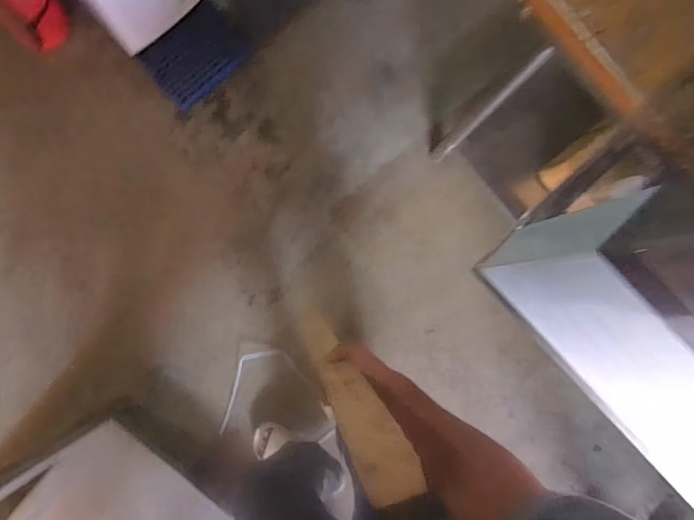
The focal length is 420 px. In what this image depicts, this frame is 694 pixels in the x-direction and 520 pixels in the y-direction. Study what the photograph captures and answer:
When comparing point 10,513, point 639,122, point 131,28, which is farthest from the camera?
point 131,28

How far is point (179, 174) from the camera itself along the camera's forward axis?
1.314 m

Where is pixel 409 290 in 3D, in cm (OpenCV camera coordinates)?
(19.9, 10.2, 140.0)

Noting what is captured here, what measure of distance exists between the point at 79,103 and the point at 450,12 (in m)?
1.238

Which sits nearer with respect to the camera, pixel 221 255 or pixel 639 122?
pixel 639 122

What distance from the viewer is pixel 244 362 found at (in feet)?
4.305

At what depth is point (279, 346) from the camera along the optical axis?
1.336 meters

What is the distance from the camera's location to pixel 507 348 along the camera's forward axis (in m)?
1.387

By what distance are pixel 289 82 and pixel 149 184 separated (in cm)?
57.3

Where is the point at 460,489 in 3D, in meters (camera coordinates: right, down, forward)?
(0.117, 0.241, 0.450)

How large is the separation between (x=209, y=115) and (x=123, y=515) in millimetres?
1212

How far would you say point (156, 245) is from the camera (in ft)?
4.233

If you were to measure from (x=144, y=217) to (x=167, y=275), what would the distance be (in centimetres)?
19.8

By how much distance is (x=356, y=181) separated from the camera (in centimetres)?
141.1

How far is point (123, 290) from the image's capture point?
49.71 inches

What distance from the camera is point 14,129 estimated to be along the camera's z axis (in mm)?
1322

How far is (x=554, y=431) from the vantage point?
1.378 m

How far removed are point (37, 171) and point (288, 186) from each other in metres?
0.809

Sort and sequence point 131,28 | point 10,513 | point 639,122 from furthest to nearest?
point 131,28 → point 10,513 → point 639,122

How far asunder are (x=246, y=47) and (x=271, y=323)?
2.968 ft

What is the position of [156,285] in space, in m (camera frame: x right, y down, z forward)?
(-0.599, 0.082, 1.279)

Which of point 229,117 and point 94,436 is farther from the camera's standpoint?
point 229,117
